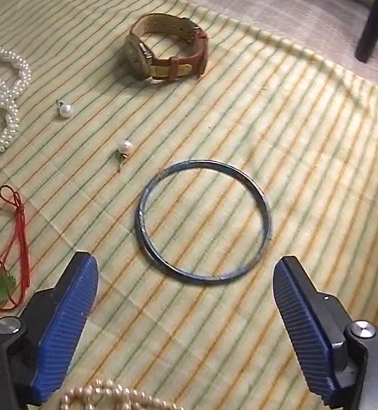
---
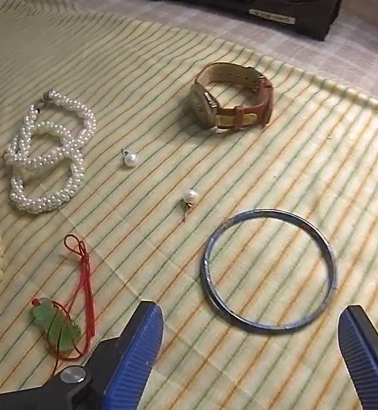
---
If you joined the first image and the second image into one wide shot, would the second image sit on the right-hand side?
no
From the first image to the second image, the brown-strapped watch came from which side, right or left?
left
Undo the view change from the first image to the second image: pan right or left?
right
